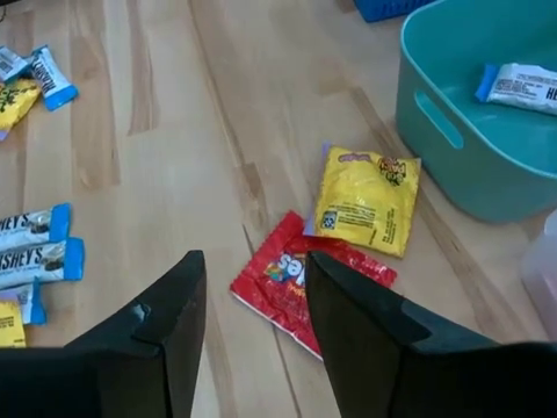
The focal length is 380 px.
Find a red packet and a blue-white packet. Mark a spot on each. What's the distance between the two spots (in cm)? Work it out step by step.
Red packet: pixel (268, 283), depth ≈ 25.1 cm
Blue-white packet: pixel (539, 91), depth ≈ 27.3 cm
Gap across the image ≈ 24.1 cm
Depth gap = 27.3 - 25.1 = 2.2 cm
Straight-line distance = √(gap across the image² + depth gap²) = √(24.1² + 2.2²) = 24.2 cm
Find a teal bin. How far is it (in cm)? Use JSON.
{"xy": [463, 152], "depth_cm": 21.4}
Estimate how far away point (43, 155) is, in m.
0.34
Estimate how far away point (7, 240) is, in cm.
28.9
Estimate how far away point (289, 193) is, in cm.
28.5
